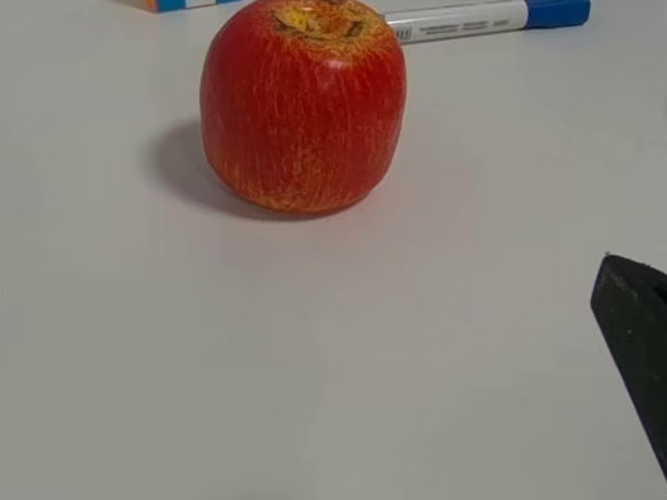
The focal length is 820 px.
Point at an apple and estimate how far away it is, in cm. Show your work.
Pixel: (301, 102)
Endpoints: (200, 103), (405, 103)
Size in the image = 405 - 200 = 205 px
Physical size ~ 7.8 cm
Distance from the camera = focal length * physical size / size in the image = 820 * 7.8 / 205 = 31.2 cm
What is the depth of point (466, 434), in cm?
25.3
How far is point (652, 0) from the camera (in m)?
0.492
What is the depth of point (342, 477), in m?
0.243
